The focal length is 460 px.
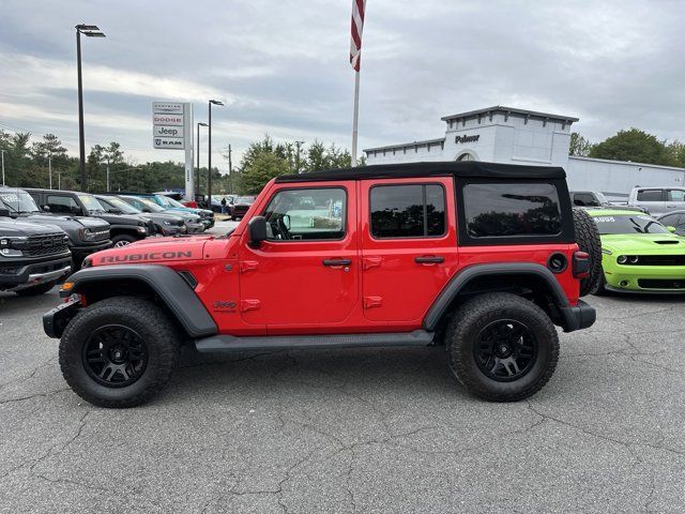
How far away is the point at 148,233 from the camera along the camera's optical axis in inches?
455

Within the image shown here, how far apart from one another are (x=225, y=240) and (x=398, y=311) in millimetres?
1483

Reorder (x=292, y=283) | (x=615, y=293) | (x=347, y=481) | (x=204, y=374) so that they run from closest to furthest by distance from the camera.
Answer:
(x=347, y=481) → (x=292, y=283) → (x=204, y=374) → (x=615, y=293)

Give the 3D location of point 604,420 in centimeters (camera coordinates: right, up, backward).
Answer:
(185, -116, -327)

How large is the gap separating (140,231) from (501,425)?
10203 mm

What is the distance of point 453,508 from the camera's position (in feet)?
7.70

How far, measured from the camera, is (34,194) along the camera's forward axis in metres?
10.4

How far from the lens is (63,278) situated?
302 inches

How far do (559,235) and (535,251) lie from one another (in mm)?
244

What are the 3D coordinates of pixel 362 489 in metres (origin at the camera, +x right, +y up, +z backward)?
(0.11, -1.26, -2.50)

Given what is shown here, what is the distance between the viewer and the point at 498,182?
363 cm

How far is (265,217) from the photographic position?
353cm

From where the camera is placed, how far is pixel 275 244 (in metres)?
3.51

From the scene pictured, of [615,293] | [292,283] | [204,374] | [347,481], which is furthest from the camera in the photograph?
[615,293]

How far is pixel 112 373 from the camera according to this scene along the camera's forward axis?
3.50 meters

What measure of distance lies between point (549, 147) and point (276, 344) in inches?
1298

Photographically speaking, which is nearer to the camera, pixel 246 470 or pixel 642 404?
pixel 246 470

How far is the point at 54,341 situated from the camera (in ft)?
16.6

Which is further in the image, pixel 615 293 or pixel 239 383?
pixel 615 293

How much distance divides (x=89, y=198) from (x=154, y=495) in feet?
35.7

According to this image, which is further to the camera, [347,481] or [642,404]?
[642,404]

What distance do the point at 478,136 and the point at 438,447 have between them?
31.1m

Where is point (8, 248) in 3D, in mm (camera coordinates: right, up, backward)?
(-4477, 107, -6168)
